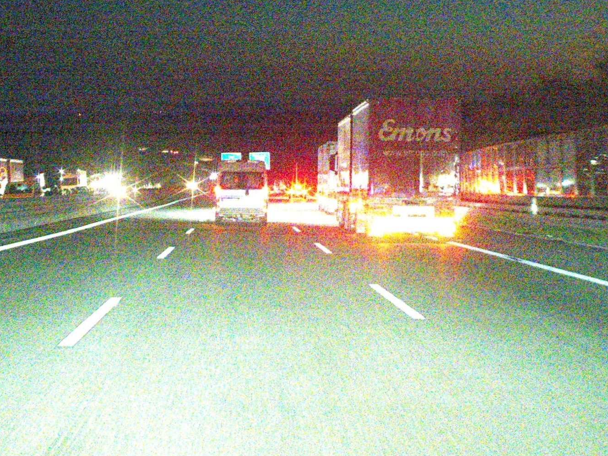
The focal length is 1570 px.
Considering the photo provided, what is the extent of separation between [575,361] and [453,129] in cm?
2836

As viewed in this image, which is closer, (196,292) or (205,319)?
(205,319)

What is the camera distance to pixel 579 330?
17292 millimetres

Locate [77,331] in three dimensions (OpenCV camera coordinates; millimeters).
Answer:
(-2374, 1078, 16429)

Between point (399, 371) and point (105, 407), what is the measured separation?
316 cm

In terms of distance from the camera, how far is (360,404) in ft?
36.6

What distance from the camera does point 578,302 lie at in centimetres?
2171

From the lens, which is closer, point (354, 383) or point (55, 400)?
point (55, 400)

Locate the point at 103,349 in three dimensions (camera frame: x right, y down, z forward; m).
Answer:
(-1.89, 1.13, 14.74)

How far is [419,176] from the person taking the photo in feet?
138

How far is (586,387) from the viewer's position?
12.4m

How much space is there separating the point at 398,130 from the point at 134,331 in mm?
26291

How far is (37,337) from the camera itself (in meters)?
15.6

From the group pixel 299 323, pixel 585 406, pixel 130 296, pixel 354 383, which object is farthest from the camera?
pixel 130 296

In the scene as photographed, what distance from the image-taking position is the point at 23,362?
532 inches

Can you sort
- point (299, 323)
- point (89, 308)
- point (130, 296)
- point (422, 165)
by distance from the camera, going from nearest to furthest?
1. point (299, 323)
2. point (89, 308)
3. point (130, 296)
4. point (422, 165)

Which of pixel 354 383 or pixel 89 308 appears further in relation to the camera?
pixel 89 308

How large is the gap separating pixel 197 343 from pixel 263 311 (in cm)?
376

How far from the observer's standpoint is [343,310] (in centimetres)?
1979

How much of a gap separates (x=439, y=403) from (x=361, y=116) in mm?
41981

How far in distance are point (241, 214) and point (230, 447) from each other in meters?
49.4

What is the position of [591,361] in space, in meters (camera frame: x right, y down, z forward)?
(2.61, 1.20, 14.30)

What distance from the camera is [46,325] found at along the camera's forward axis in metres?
17.1
